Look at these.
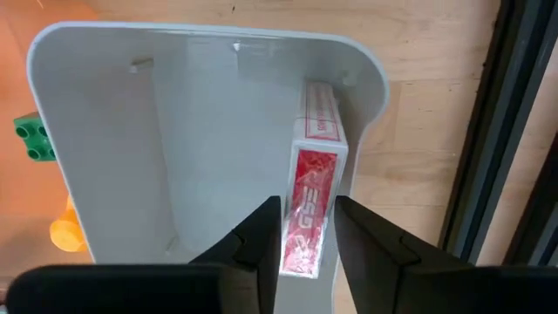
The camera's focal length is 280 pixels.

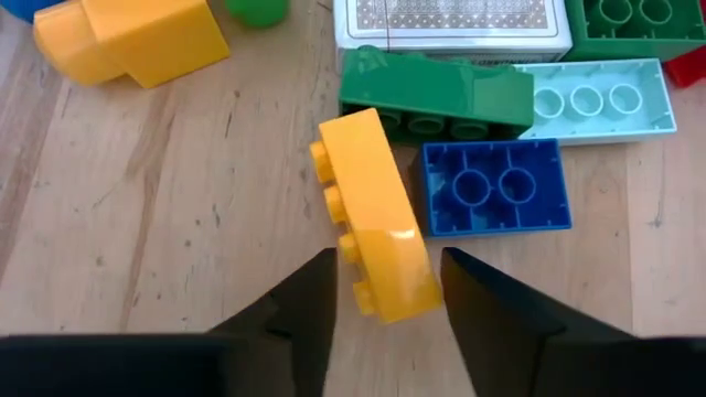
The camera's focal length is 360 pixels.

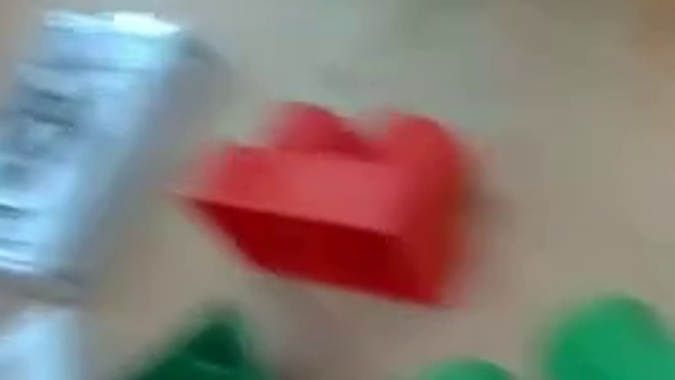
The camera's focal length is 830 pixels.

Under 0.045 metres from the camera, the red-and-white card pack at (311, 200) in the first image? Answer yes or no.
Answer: no
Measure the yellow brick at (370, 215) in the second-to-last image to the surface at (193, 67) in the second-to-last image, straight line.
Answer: 0.098 metres
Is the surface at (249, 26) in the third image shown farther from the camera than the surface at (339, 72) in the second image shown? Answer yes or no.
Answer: yes
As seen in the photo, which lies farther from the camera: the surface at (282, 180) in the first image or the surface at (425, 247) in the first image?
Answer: the surface at (282, 180) in the first image
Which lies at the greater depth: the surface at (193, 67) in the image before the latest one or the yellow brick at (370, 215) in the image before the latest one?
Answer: the surface at (193, 67) in the image before the latest one
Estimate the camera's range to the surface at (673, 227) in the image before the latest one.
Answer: 0.141 metres
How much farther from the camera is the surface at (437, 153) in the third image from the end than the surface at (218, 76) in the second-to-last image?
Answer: 0.046 metres
